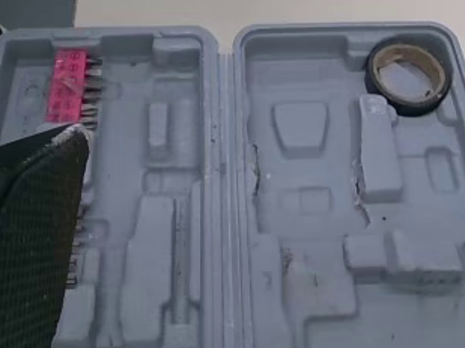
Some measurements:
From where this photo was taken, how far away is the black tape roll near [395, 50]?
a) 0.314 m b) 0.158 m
a

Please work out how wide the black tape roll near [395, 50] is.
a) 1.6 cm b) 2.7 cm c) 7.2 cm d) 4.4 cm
d

